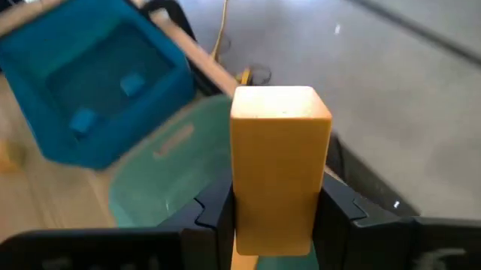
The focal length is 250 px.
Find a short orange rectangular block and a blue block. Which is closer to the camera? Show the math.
Short orange rectangular block: at (281, 117), depth ≈ 7.0 cm
Blue block: at (132, 82), depth ≈ 32.5 cm
Depths: 7.0 < 32.5
Answer: short orange rectangular block
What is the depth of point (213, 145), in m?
0.28
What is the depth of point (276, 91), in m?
0.09
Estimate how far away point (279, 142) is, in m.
0.07
